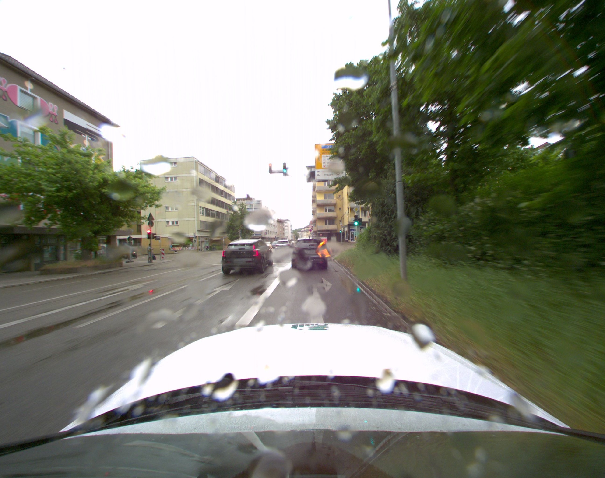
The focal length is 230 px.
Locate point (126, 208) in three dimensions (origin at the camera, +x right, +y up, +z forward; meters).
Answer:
(-14.84, 2.35, 18.60)

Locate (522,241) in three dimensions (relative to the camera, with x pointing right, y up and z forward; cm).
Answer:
(407, -8, 427)

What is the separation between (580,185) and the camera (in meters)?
3.44

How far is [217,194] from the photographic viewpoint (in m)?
56.8

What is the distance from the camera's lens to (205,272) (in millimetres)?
10713

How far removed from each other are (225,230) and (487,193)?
61.5m

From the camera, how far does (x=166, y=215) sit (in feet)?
151

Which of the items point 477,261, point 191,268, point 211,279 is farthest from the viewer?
point 191,268

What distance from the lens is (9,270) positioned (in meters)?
17.3

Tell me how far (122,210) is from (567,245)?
2365 centimetres

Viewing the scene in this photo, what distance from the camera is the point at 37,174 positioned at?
39.8 feet

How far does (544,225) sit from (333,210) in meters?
53.2

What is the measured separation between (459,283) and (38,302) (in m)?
9.98

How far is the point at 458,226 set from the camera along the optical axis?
542 centimetres

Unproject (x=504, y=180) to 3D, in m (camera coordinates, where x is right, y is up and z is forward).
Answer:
(3.99, 1.14, 4.58)

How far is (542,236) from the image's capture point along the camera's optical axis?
388 centimetres

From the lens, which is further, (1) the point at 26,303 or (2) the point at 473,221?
(1) the point at 26,303

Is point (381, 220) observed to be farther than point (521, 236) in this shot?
Yes

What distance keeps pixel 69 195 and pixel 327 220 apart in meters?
43.7

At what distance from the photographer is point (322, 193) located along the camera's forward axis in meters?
52.3

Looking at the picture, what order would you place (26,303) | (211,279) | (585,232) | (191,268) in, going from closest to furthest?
(585,232) → (26,303) → (211,279) → (191,268)

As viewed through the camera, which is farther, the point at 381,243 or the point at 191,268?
the point at 191,268

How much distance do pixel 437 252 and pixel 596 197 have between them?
332 centimetres
